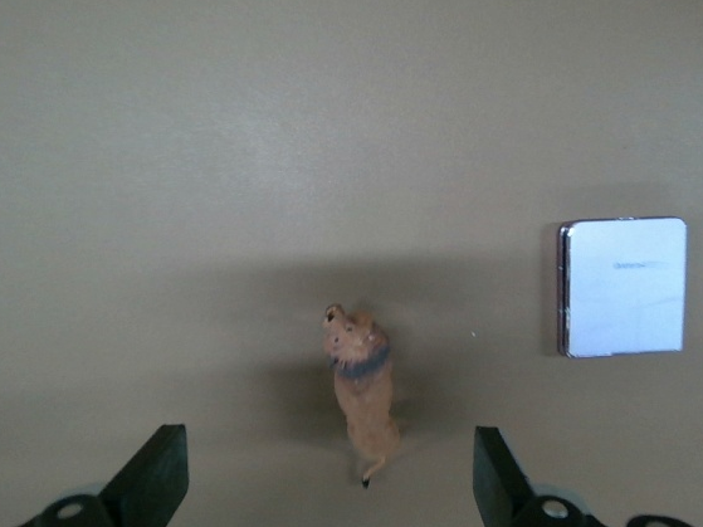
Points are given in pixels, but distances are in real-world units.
dist pixel [532, 171] to pixel [278, 11]? Roughly is fine. Answer in a sentence. distance from pixel [532, 171] to pixel [278, 11] is roughly 18 cm
How far apart, point to point, are pixel [542, 268] and pixel [630, 507]? Roughly is fine. Answer in a sentence. Going straight from pixel [542, 268] to pixel [630, 507] covers 18 cm.
please estimate depth for pixel [278, 11]
Roughly is fine. Answer in a sentence. The distance from the camera to pixel [278, 11] comes out to 28 cm.
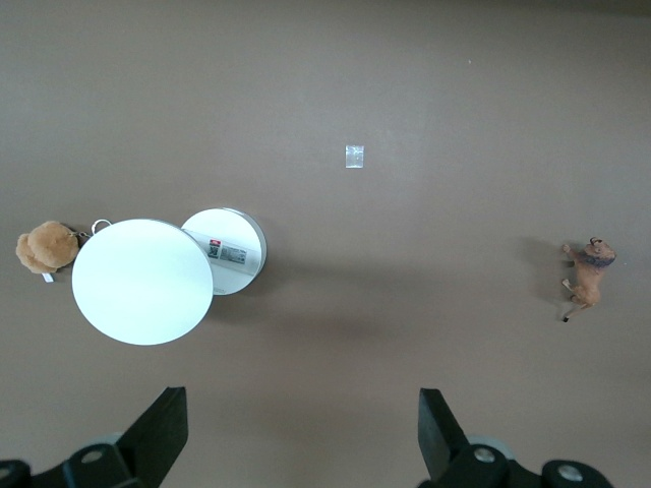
dist pixel [68, 324] to pixel [116, 60]? Roughly is fine. Answer in a sentence. distance from pixel [68, 324] to pixel [116, 60] is roughly 39 cm
How far apart, point to point, are pixel [590, 330] and pixel [236, 338]? Roughly is fine. Answer in a sentence. Going straight from pixel [590, 330] to pixel [236, 338] covers 52 cm.
please estimate depth for pixel [68, 324]
Roughly is fine. Answer in a sentence. The distance from the camera to pixel [68, 324] comes out to 58 cm.
